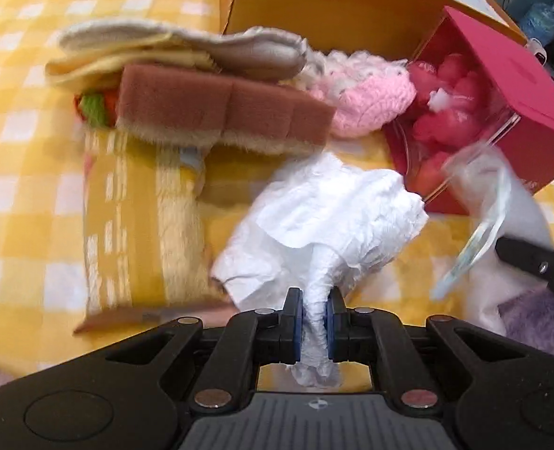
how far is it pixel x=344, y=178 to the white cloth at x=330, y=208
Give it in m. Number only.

0.021

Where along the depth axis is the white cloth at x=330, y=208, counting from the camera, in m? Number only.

0.149

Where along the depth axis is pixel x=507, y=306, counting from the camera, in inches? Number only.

7.2

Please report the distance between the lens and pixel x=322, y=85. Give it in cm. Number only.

24.0

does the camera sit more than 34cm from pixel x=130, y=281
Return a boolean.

false

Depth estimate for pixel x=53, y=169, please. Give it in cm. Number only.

18.5

